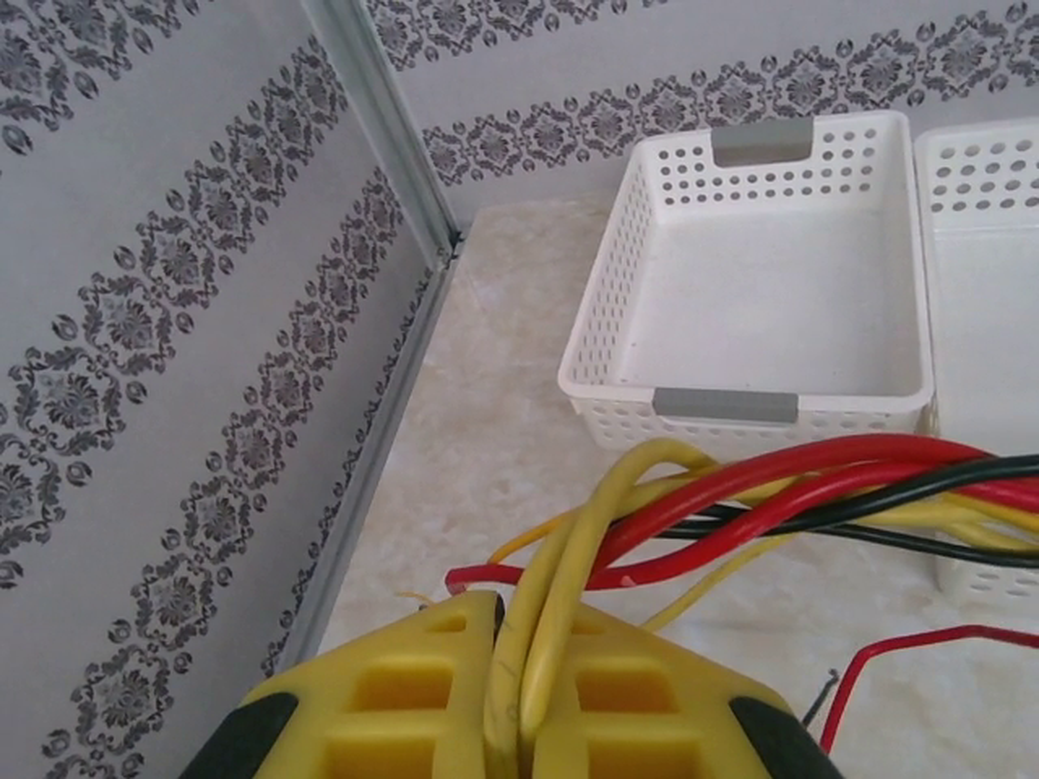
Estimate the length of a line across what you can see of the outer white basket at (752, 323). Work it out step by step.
Real size ≈ 20.9 cm
Edge pixels: (579, 308), (922, 274)
Apparent size = √((922 − 579)² + (308 − 274)²) = 345 px
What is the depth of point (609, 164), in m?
0.66
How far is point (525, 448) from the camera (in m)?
0.49
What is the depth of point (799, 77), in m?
0.56
